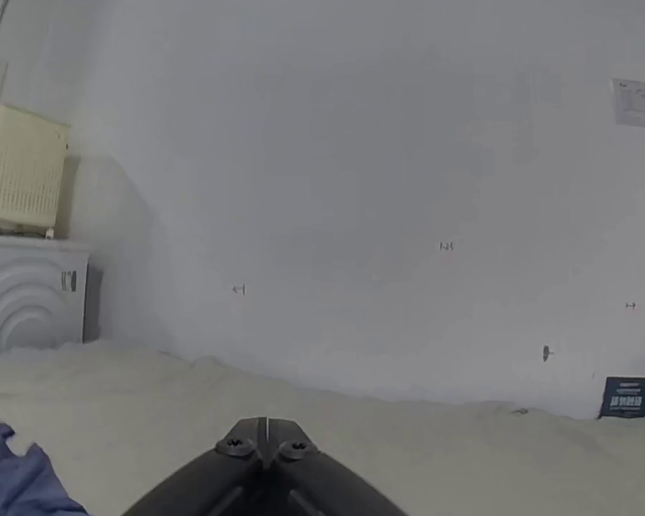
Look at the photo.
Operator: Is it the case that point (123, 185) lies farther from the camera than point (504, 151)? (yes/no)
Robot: Yes.
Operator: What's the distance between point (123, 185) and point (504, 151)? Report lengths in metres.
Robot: 1.39
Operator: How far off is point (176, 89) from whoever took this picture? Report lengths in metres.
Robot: 1.42
